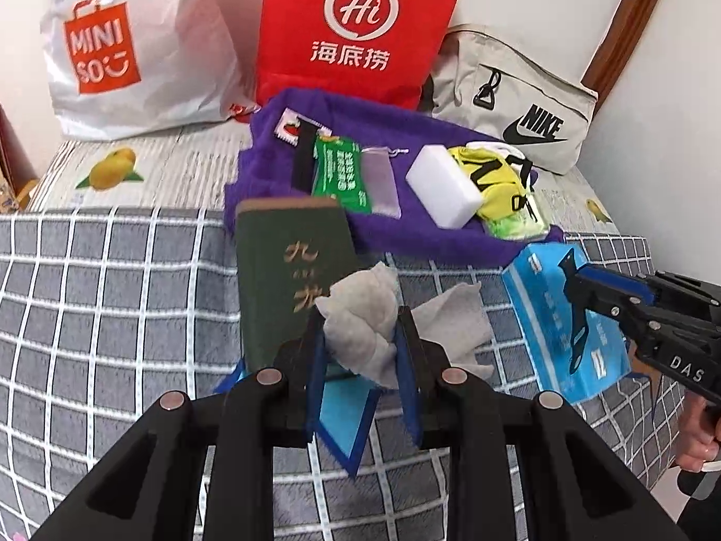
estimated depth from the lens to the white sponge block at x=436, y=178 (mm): 313
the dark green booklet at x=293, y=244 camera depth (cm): 20
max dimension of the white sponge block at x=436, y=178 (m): 0.09
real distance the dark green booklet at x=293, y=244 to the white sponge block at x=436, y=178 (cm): 17
